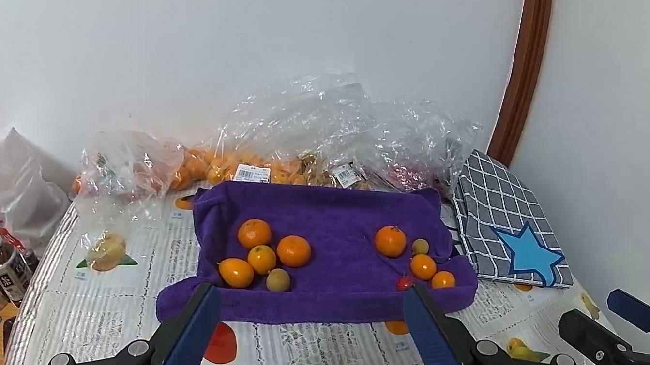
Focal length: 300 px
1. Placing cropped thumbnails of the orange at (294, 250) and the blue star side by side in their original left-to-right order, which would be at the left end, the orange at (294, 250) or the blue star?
the orange
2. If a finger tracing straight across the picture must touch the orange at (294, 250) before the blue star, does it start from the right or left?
left
